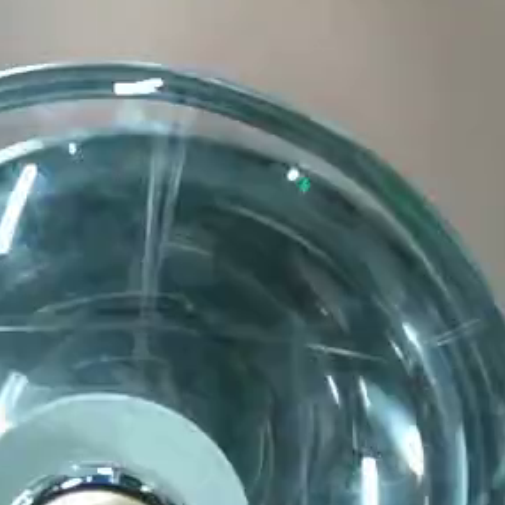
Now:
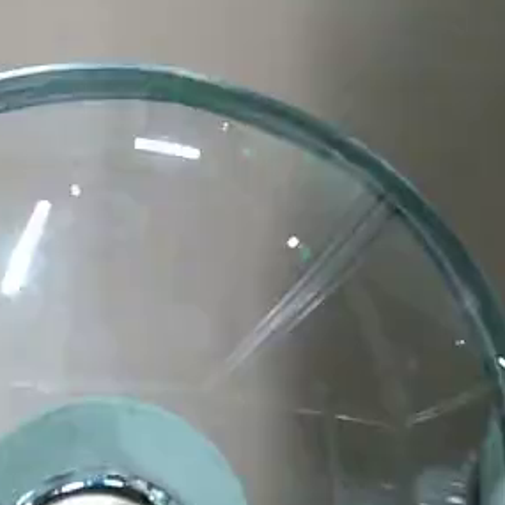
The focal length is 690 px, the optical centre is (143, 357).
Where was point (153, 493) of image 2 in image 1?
moved
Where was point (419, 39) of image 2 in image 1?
out of view
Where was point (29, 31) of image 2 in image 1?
out of view
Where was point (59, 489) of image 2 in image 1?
moved
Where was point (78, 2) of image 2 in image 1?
out of view
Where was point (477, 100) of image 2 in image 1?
out of view
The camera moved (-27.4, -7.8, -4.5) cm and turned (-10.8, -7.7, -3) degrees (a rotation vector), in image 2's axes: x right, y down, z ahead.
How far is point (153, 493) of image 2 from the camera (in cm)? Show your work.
In image 1: it moved, so can't triangulate
Estimated depth ~ 14.0 cm
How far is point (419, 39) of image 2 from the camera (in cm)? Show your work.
In image 1: out of view, so can't triangulate
Estimated depth ~ 37.7 cm
